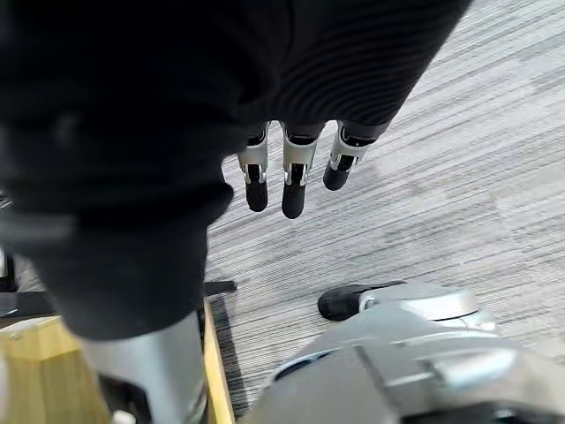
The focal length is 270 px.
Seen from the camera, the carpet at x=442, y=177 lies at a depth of fifty centimetres.
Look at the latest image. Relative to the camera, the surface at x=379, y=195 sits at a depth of fifty-four centimetres.
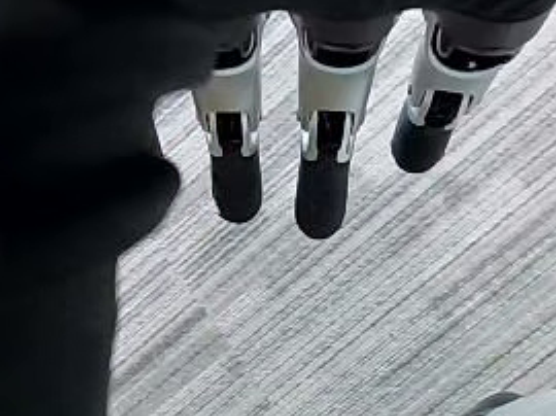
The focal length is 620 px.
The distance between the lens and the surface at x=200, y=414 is fifty-seven centimetres.
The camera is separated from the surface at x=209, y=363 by fifty-eight centimetres.
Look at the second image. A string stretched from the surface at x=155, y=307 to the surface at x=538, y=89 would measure forty-one centimetres.
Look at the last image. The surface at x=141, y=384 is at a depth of sixty centimetres.
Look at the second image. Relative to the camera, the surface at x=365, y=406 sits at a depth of fifty-three centimetres.
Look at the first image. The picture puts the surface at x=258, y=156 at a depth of fourteen centimetres.
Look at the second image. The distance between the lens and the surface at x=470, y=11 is nine centimetres.
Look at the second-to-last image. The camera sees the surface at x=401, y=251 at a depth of fifty-one centimetres.
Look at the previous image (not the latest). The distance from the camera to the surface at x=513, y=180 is forty-six centimetres.
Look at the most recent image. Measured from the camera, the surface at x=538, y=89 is fifty-four centimetres away.
